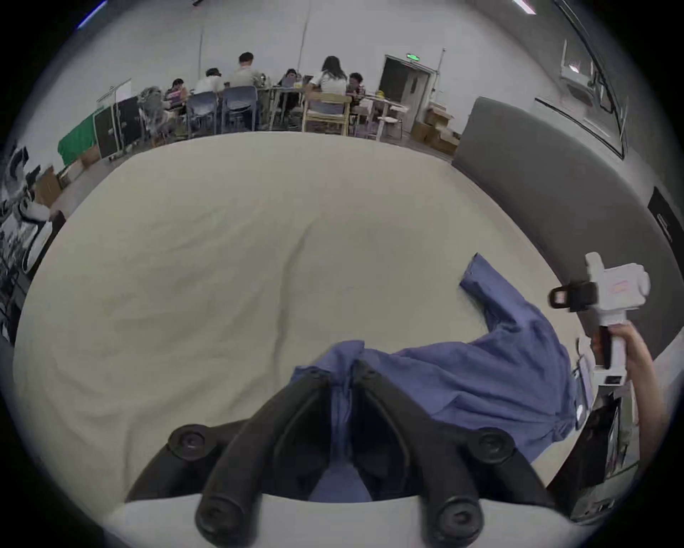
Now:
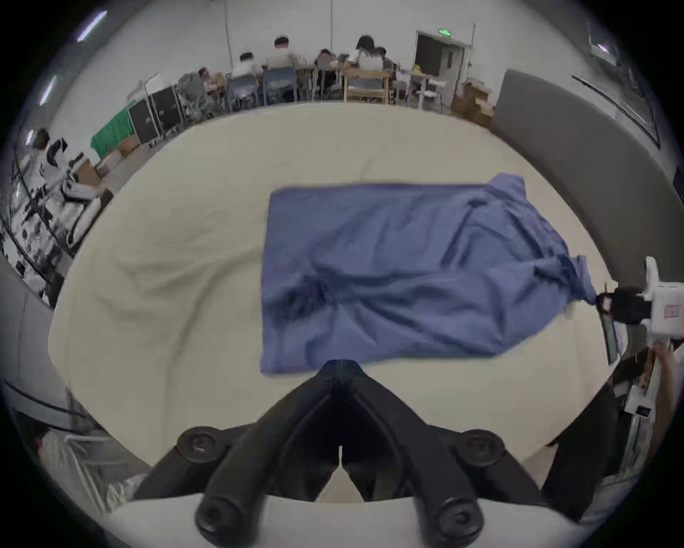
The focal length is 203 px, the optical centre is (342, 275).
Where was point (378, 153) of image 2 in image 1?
[318, 216]
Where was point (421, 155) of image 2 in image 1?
[375, 213]
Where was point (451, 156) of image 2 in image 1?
[411, 210]
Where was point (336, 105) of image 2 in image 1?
[290, 135]
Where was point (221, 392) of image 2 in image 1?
out of view
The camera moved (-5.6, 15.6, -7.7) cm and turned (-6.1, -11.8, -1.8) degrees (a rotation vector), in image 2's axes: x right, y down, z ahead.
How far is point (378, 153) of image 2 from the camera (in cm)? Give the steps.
Same point in image 1: (318, 216)
Lens distortion: too large to triangulate
Depth by eye ≈ 46.0 cm
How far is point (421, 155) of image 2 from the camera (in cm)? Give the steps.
Same point in image 1: (375, 213)
Lens distortion: too large to triangulate
Depth by eye ≈ 47.4 cm
